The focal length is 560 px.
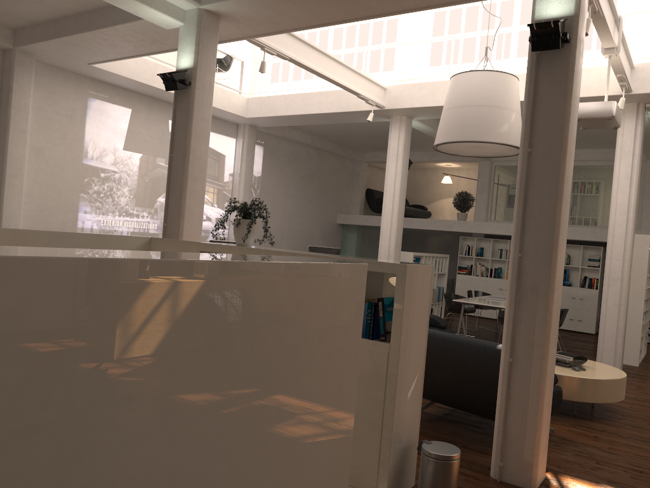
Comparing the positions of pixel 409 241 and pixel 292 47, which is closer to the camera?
pixel 292 47

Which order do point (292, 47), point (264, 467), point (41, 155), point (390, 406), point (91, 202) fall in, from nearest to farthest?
point (264, 467) < point (390, 406) < point (292, 47) < point (41, 155) < point (91, 202)

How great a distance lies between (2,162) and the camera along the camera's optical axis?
10.2 metres

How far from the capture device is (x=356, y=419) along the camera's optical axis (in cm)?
460

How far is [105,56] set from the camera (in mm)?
10222

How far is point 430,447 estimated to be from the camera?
453cm

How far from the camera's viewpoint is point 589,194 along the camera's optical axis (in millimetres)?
16637

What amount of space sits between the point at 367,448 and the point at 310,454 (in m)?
1.20

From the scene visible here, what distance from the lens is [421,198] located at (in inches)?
933

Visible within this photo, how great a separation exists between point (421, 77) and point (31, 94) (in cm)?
818

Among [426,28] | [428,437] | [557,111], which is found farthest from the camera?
[426,28]

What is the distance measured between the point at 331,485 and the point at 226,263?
186 centimetres

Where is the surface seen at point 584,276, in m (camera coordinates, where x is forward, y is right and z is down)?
(16.05, 7.41, 0.93)

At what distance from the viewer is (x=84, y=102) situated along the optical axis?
11783mm

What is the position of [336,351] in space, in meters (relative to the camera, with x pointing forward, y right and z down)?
(3.63, 0.07, 0.69)

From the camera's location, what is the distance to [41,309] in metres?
1.97

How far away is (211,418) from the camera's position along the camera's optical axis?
8.93ft

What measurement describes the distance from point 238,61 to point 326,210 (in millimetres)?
6182

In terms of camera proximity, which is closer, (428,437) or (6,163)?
(428,437)

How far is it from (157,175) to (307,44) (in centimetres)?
549

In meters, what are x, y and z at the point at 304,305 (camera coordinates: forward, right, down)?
(3.29, -0.12, 0.36)

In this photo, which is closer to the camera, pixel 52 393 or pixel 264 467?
pixel 52 393

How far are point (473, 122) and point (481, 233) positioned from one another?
31.8 ft
